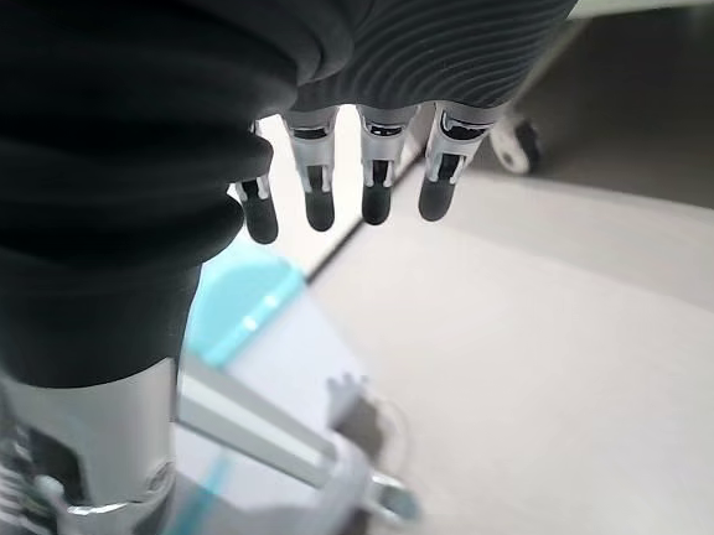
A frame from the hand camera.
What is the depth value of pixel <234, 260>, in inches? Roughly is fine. 17 inches
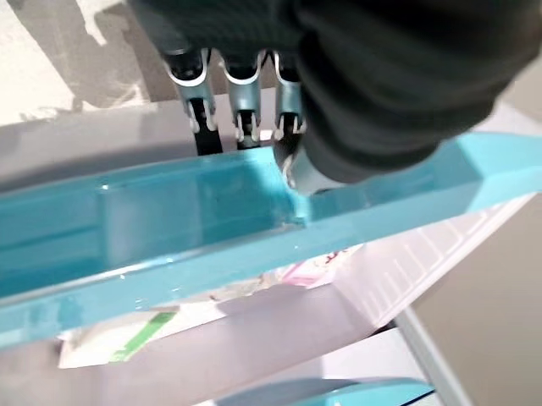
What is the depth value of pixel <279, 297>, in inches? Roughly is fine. 15 inches
